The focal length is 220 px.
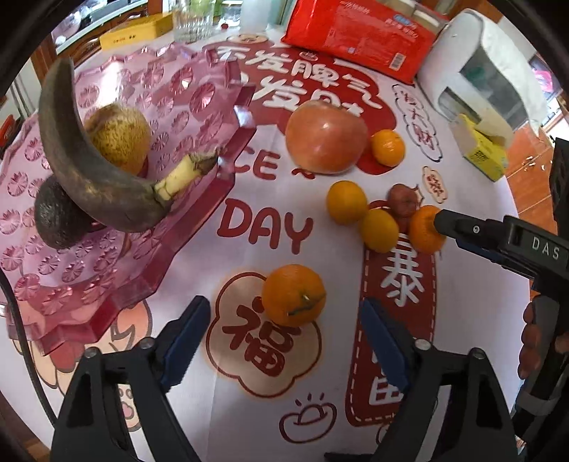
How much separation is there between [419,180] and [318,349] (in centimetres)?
22.1

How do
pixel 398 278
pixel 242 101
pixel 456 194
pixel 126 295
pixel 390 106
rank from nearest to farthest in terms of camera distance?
pixel 126 295 < pixel 242 101 < pixel 398 278 < pixel 456 194 < pixel 390 106

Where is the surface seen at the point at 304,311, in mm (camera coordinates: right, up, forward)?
(12, -39, 119)

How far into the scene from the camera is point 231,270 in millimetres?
149

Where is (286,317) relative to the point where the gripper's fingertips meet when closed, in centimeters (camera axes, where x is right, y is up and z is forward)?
(0.2, -0.9, -0.9)

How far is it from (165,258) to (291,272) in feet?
0.236

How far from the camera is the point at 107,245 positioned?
122 millimetres

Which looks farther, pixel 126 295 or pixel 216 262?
pixel 216 262

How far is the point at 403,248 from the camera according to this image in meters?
0.185

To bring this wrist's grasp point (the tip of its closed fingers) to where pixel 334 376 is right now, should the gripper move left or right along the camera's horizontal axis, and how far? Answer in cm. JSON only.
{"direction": "right", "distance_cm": 3.8}

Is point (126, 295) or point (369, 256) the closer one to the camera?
point (126, 295)

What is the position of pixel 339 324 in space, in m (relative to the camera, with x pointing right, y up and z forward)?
(0.042, -0.063, 0.151)

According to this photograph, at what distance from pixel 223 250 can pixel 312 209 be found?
7.8 cm

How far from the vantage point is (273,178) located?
179 mm

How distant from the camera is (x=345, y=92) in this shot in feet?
0.827

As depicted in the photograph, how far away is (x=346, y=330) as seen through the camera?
0.496 ft

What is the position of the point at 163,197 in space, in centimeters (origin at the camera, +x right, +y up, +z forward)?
(-5.9, 2.2, 9.5)

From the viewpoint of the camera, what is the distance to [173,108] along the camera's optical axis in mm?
153

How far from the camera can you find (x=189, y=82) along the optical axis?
14.3 cm

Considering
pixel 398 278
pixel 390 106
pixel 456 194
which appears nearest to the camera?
pixel 398 278

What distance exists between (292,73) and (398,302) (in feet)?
1.036

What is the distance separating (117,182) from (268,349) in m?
0.139

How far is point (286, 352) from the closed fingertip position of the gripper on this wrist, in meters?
0.043

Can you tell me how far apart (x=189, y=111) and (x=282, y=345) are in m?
0.197

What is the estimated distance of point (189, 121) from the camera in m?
0.147

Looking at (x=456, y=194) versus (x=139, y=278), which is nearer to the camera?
(x=139, y=278)

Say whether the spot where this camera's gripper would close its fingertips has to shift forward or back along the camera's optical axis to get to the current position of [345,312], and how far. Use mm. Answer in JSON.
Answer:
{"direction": "forward", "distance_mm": 25}
